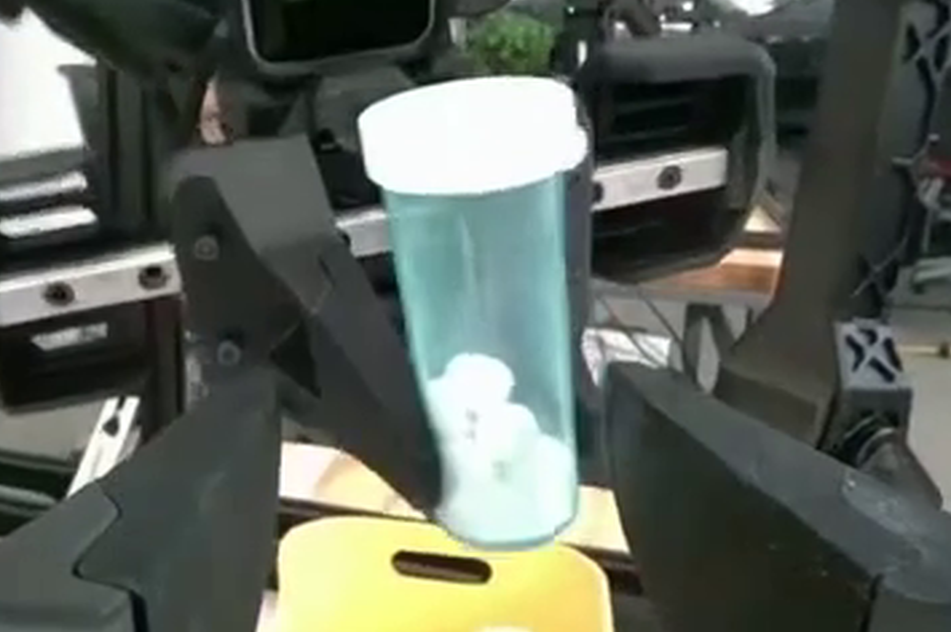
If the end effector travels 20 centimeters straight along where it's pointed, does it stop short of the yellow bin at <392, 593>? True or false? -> true
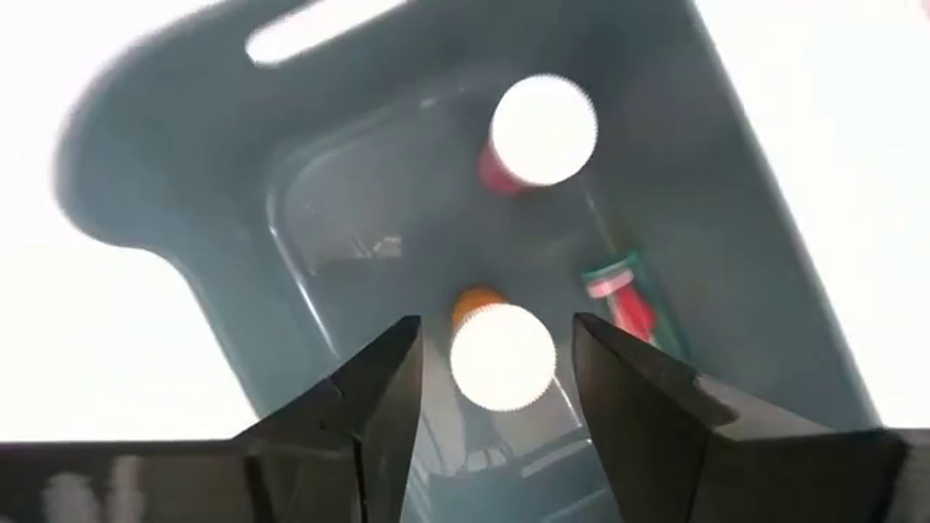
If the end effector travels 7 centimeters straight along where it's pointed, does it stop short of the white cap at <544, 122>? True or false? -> false
